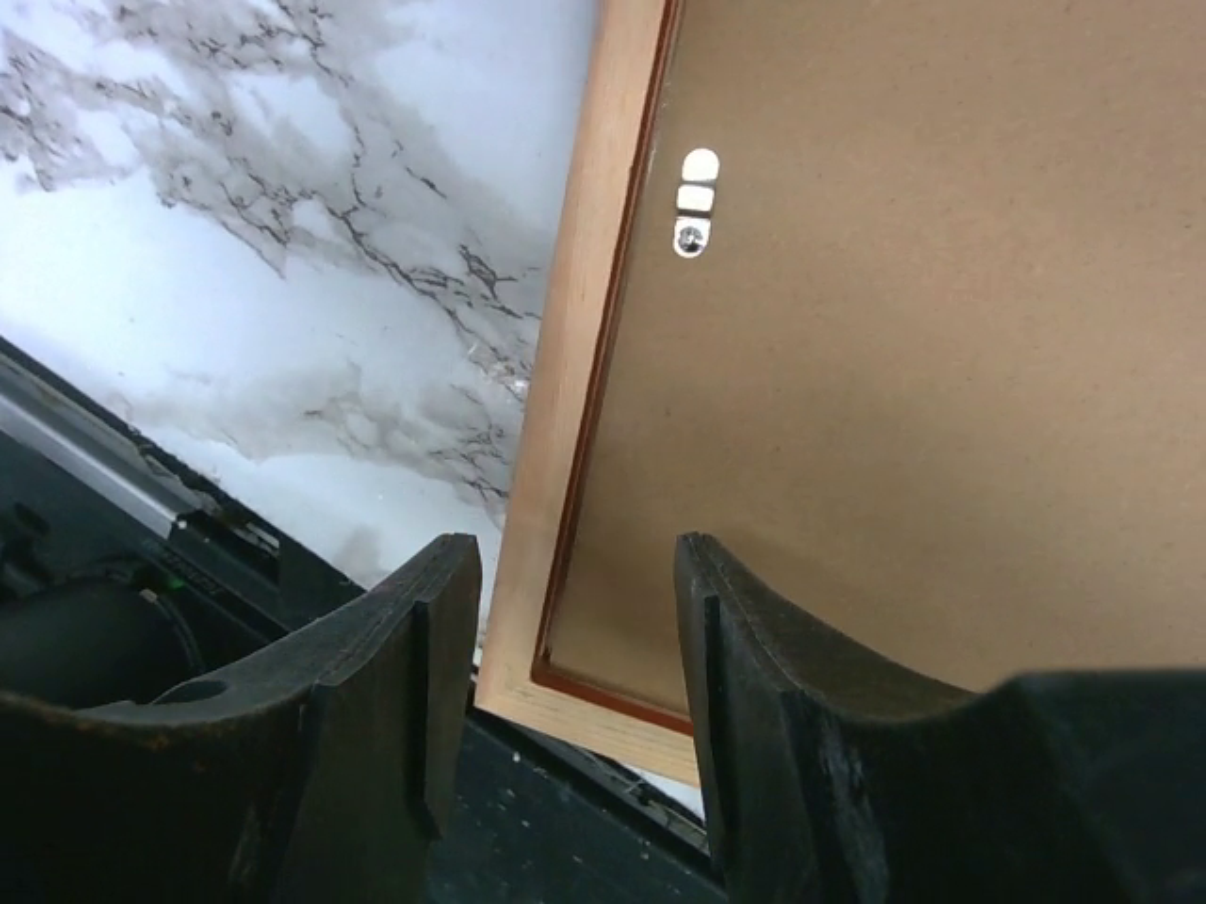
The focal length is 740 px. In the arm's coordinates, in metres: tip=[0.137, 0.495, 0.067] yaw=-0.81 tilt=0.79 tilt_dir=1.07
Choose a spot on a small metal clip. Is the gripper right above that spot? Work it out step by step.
Small metal clip: pixel (701, 164)
Where the gripper would land: (627, 516)
Offset right in the image ≈ 0.018 m
Offset up in the image ≈ 0.082 m
Image right, in the arm's axes = (cos(yaw), sin(yaw)) = (cos(-0.81), sin(-0.81)) = (0.689, -0.724)
Image up, in the arm's axes = (-sin(yaw), cos(yaw)) = (0.724, 0.689)
Move = offset right * image right + offset up * image up = 0.018 * (0.689, -0.724) + 0.082 * (0.724, 0.689) = (0.072, 0.043) m
Goal = tip + move = (0.137, 0.495) + (0.072, 0.043) = (0.209, 0.538) m
Length of the move = sqrt(0.072^2 + 0.043^2) = 0.084 m
Lined up (within 0.02 m)? 0.084 >= 0.02, so no
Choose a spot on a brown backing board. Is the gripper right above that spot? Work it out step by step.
Brown backing board: pixel (918, 385)
Where the gripper would land: (627, 516)
Offset right in the image ≈ 0.066 m
Offset up in the image ≈ 0.032 m
Image right, in the arm's axes = (cos(yaw), sin(yaw)) = (cos(-0.81), sin(-0.81)) = (0.689, -0.724)
Image up, in the arm's axes = (-sin(yaw), cos(yaw)) = (0.724, 0.689)
Move = offset right * image right + offset up * image up = 0.066 * (0.689, -0.724) + 0.032 * (0.724, 0.689) = (0.069, -0.026) m
Goal = tip + move = (0.137, 0.495) + (0.069, -0.026) = (0.206, 0.469) m
Length of the move = sqrt(0.069^2 + (-0.026)^2) = 0.074 m
Lined up (within 0.02 m)? 0.074 >= 0.02, so no
